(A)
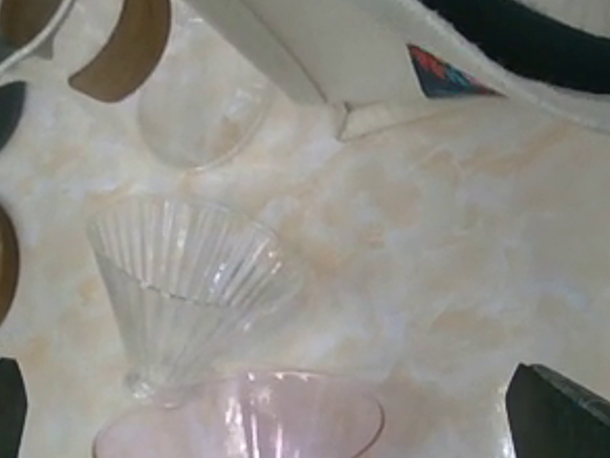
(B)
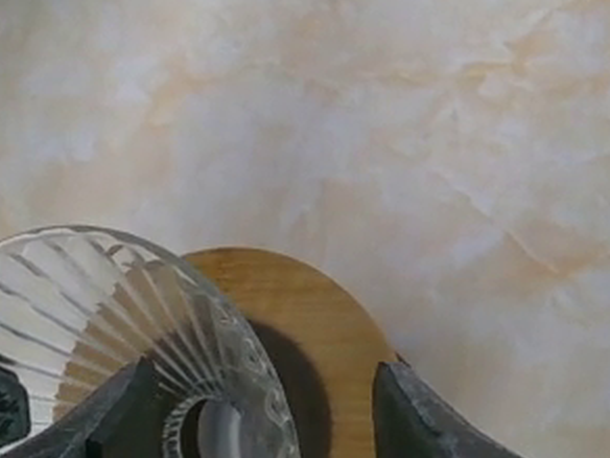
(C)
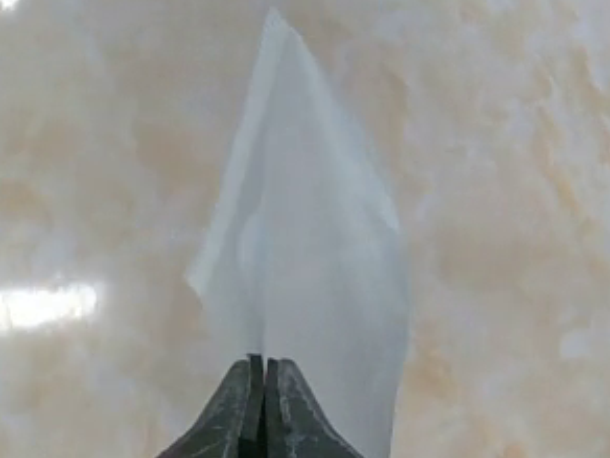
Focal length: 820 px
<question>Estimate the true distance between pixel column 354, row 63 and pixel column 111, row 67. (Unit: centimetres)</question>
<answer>9.6</answer>
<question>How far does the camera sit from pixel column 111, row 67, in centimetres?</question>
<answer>29.9</answer>
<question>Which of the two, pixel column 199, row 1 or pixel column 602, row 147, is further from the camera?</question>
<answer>pixel column 602, row 147</answer>
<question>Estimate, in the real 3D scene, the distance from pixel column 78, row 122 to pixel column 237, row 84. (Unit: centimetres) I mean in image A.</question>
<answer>10.4</answer>
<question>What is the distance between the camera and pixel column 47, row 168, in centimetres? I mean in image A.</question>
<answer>46.6</answer>
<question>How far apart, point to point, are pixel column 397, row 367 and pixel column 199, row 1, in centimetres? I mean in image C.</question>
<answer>15.9</answer>
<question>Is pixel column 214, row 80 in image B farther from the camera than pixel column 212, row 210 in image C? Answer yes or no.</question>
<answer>Yes</answer>
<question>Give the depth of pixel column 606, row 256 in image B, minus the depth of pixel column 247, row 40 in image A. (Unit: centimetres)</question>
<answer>7.6</answer>
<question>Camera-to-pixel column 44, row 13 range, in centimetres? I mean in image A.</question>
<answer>35.8</answer>
